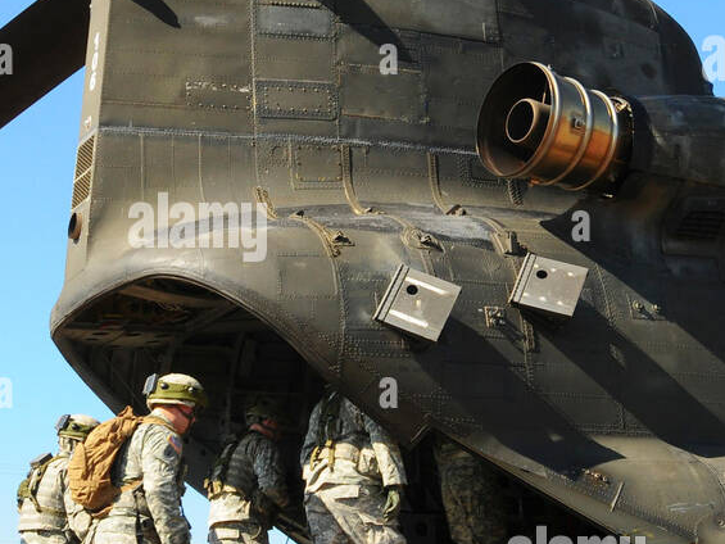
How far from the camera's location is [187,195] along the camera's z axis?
991 centimetres

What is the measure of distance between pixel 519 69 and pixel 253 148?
5.72ft

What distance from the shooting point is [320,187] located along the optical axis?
1020cm

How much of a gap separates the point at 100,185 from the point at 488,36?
2.95 metres

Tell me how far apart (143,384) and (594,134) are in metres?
3.72

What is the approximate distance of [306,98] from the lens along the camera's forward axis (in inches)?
406

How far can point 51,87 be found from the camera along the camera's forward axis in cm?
1126

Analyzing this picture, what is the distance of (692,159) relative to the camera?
1044 centimetres

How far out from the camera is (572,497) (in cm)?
946

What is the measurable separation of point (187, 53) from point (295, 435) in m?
2.93

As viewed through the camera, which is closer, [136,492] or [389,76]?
[136,492]

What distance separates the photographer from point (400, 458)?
31.2 ft

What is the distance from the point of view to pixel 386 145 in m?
10.5

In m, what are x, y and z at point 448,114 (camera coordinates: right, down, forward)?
(0.57, -1.06, 10.72)

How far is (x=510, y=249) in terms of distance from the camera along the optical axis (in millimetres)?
10123

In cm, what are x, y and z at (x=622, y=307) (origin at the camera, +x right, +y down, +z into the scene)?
(166, 23, 1034)

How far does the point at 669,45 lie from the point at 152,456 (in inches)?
214

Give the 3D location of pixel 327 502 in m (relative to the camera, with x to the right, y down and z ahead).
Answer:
(-0.21, 1.40, 9.58)

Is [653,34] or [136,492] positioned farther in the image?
[653,34]

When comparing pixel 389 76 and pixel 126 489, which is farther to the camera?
pixel 389 76

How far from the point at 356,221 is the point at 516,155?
1.11 metres
